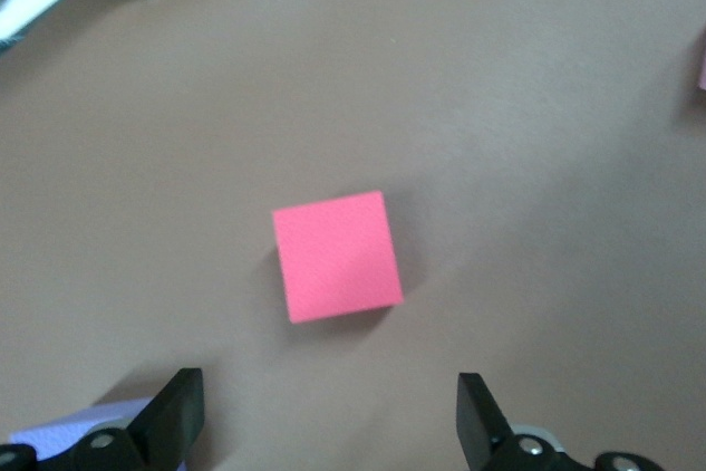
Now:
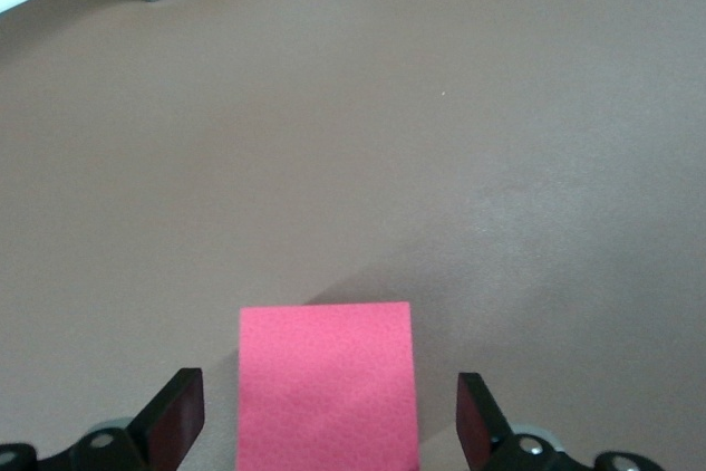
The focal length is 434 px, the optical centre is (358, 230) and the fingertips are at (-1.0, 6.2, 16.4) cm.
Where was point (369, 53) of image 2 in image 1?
[332, 14]
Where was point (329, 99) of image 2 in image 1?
[305, 57]
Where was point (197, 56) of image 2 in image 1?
[197, 39]
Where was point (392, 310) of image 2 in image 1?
[368, 199]
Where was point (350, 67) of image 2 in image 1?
[319, 29]
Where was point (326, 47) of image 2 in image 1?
[297, 15]
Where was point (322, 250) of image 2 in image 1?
[317, 172]
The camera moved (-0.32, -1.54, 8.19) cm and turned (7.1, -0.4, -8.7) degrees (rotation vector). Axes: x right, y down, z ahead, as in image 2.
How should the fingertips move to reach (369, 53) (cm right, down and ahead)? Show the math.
Same point in image 1: (332, 14)
Lens distortion: small
Corrected for the turn = (332, 14) rotated by (-7.1, 0.4, 8.7) degrees = (364, 76)
Parallax in y = 76 - 53 = 23 px
Pixels from centre = 76 - 230 = -154 px
Depth = (focal length × move down - pixels from centre × move ahead) / parallax = (434 × (-1.54) - (-154) × 8.19) / 23 = (-668.36 - (-1261.26)) / 23 = 592.9 / 23 = 25.8 cm
Right of the camera = (x - centre x) × depth / focal length = (369 - 358) × 25.8 / 434 = 0.7 cm
Down from the camera = (y - centre y) × depth / focal length = (53 - 230) × 25.8 / 434 = -10.5 cm
Offset = (right, down, depth) - fingertips = (0.7, -10.5, 25.8) - (-1.0, 6.2, 16.4) = (1.7, -16.7, 9.4) cm
Between the fingers? no
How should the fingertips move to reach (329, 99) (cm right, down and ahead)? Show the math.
Same point in image 1: (305, 57)
Lens distortion: small, but the point shifts too little to triangulate reliably
Depth by eye ≈ 24.0 cm
Right of the camera = (x - centre x) × depth / focal length = (329 - 358) × 24.0 / 434 = -1.6 cm
Down from the camera = (y - centre y) × depth / focal length = (99 - 230) × 24.0 / 434 = -7.2 cm
Offset = (right, down, depth) - fingertips = (-1.6, -7.2, 24.0) - (-1.0, 6.2, 16.4) = (-0.6, -13.4, 7.6) cm
Between the fingers? no
